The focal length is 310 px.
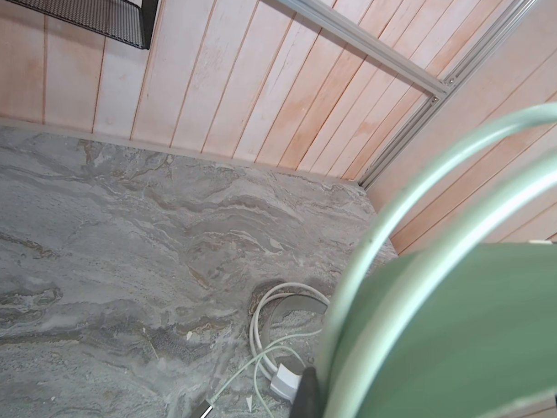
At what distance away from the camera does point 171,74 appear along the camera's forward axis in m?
0.630

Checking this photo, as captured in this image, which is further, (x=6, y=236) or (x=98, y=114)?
(x=98, y=114)

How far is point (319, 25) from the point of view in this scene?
627 millimetres

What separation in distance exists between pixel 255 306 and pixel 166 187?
281 millimetres

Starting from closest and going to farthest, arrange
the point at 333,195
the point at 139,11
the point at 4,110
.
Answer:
1. the point at 139,11
2. the point at 4,110
3. the point at 333,195

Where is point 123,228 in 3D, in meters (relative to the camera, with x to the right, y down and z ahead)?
(-0.251, 0.030, 0.559)

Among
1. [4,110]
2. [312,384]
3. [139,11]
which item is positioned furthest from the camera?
[4,110]

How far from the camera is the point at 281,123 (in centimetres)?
78.8

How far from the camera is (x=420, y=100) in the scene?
2.799 feet

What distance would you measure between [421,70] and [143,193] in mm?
684

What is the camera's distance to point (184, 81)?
64.7cm

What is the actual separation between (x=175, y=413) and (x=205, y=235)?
277 mm

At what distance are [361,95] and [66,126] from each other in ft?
2.118

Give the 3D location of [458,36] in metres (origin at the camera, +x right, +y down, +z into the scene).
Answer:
(0.457, -0.409, 0.714)

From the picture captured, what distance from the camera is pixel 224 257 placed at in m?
0.610

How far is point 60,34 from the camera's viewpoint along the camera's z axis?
0.541m

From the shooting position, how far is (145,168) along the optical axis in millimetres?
655

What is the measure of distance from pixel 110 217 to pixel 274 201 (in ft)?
1.114

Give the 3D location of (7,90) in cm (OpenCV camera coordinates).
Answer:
(-43.7, -18.4, 58.2)

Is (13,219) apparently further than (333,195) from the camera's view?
No

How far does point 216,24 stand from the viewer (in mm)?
582

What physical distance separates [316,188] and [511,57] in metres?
0.592

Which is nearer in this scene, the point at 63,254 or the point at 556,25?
the point at 63,254
